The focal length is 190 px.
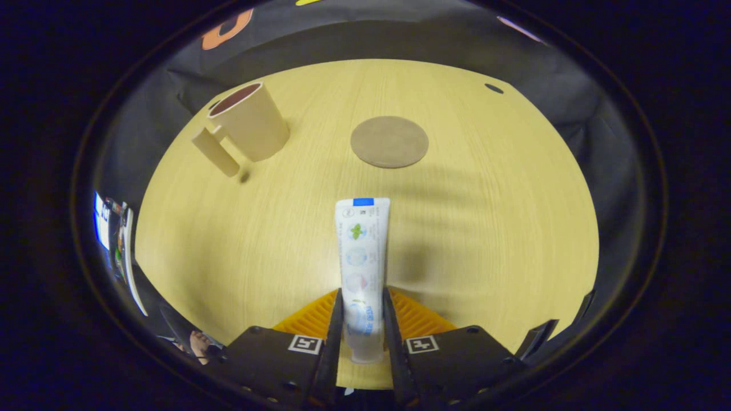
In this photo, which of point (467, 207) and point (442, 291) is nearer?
point (442, 291)

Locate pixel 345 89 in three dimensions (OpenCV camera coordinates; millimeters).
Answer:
(-38, -251, 263)

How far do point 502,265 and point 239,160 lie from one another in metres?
0.378

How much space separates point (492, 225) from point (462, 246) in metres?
0.047

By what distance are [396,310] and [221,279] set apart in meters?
0.207

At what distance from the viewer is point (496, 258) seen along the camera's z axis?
0.150 meters

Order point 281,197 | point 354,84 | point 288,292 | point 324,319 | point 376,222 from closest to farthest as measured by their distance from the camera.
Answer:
point 324,319
point 376,222
point 288,292
point 281,197
point 354,84

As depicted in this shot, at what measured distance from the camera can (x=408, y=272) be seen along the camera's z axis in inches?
6.07

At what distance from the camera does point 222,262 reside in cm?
16.6

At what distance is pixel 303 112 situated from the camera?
244mm

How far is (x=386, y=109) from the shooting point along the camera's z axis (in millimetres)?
232

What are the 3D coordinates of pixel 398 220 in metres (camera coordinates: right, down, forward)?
(0.031, 0.009, 0.172)

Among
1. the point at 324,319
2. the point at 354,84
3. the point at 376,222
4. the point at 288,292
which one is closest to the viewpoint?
the point at 324,319

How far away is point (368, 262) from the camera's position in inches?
4.85

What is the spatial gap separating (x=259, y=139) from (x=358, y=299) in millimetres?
210

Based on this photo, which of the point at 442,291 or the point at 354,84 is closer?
the point at 442,291

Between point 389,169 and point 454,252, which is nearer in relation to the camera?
point 454,252

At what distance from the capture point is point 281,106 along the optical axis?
263mm

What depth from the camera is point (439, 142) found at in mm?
204

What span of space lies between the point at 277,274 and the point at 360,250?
0.101 meters

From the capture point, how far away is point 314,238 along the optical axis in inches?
6.71

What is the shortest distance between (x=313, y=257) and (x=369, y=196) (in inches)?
3.43

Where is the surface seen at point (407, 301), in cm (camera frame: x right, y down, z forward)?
(3.0, 7.5, 11.7)
